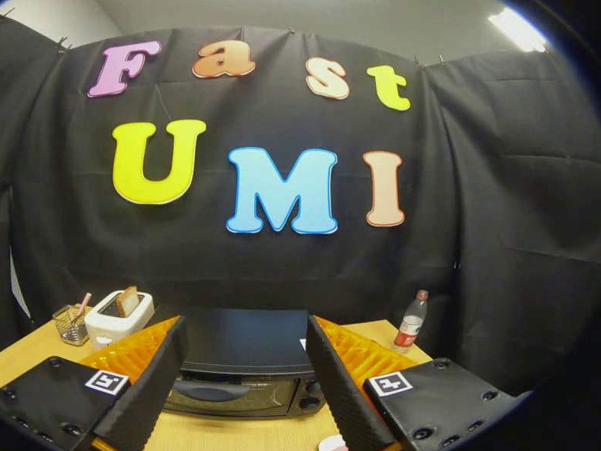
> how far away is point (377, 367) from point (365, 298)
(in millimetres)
829 millimetres
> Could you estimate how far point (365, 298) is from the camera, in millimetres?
851 millimetres
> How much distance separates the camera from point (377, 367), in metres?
0.084 metres
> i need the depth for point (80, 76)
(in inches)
18.3 inches
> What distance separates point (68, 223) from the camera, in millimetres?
535 millimetres
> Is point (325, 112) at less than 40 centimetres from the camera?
no
